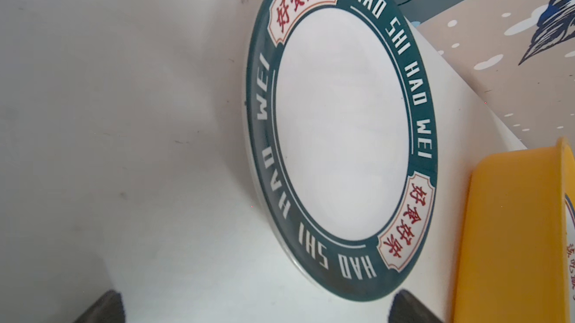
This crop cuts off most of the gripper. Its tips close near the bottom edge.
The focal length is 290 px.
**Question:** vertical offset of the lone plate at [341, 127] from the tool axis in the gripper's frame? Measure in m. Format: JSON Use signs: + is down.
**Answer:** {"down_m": -0.015}

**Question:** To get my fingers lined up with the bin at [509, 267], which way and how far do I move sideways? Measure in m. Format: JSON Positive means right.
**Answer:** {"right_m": 0.201}

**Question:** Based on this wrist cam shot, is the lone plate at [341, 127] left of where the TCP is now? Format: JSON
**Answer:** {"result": false}

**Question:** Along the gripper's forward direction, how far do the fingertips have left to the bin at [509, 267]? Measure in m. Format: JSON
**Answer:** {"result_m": 0.099}

